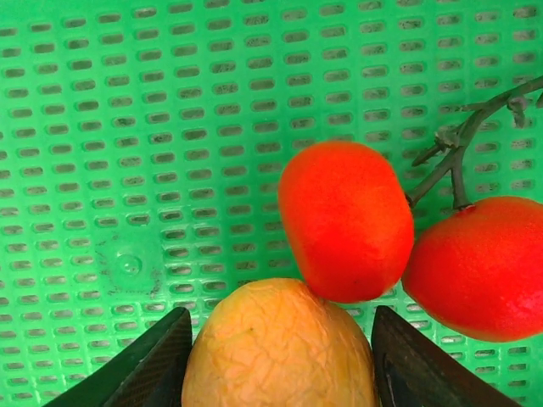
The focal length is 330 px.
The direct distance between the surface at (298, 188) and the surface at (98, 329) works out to 0.096 m.
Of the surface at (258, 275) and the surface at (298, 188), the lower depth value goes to the surface at (298, 188).
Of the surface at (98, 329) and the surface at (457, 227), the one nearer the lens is the surface at (457, 227).
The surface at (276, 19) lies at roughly 0.103 m from the camera.
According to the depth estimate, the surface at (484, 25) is 0.100 m from the camera.
